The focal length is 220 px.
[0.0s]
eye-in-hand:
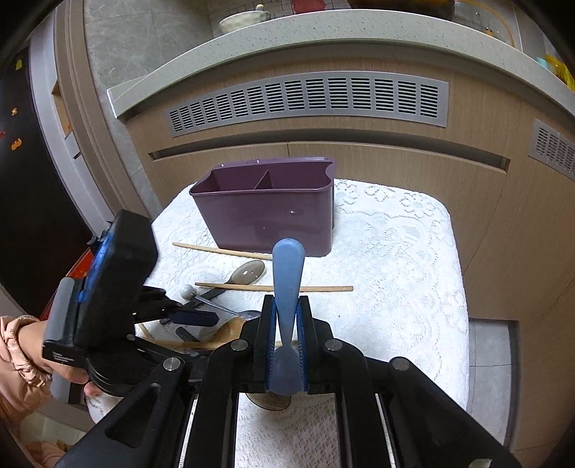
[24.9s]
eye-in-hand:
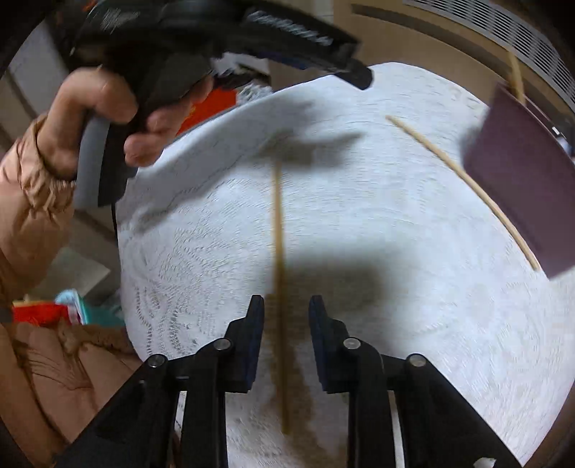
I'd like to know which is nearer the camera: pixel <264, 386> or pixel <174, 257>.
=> Pixel <264, 386>.
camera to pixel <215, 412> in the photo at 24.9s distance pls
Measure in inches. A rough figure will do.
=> 2 inches.
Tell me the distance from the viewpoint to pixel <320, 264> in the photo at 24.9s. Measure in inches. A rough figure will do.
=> 6 inches.
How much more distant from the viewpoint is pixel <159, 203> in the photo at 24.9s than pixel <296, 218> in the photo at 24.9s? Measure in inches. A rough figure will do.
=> 1 inch.
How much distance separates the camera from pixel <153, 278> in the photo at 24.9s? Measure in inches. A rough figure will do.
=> 6 inches.
